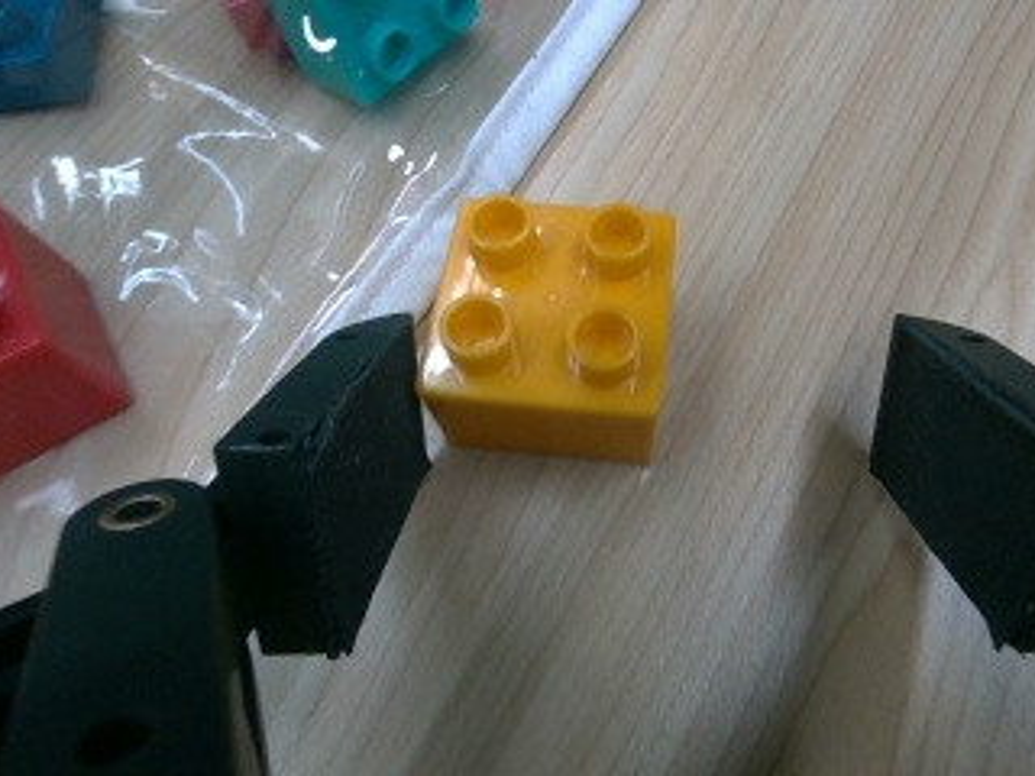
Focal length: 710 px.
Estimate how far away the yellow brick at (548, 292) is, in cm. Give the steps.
Physical span: about 3.5 cm
Edges: (533, 449), (557, 205)
Span in the image = sqrt((557 - 533)^2 + (449 - 205)^2) = 245 px
Depth = focal length * physical span / span in the image = 710 * 3.5 / 245 = 10.1 cm
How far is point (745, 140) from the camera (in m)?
0.13
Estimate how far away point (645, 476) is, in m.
0.10
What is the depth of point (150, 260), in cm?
12.3
